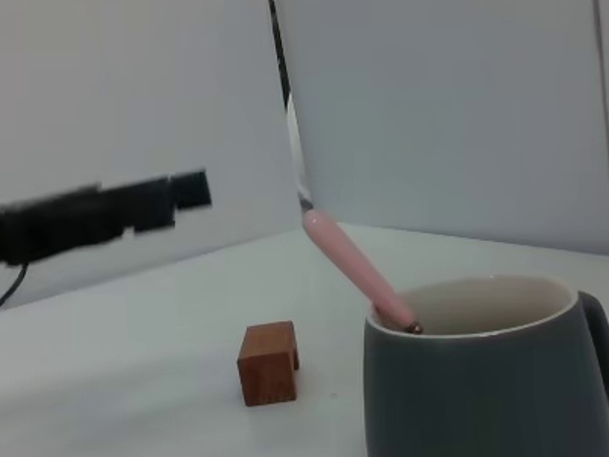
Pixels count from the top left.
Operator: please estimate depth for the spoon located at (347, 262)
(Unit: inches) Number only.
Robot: 14.0
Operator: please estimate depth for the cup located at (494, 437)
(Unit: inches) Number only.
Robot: 12.5
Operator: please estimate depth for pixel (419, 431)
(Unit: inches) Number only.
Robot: 12.8
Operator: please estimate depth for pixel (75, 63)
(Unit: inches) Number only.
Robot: 34.7
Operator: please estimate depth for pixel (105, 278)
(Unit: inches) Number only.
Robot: 36.1
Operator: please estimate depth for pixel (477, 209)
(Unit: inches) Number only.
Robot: 32.5
